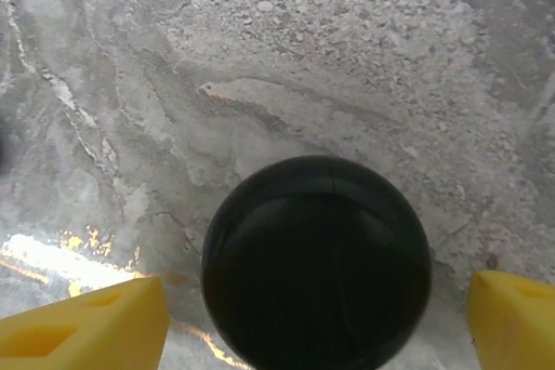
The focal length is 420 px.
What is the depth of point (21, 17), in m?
0.100
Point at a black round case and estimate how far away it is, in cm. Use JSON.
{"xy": [316, 269], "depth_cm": 8.1}
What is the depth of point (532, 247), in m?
0.102
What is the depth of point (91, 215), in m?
0.104
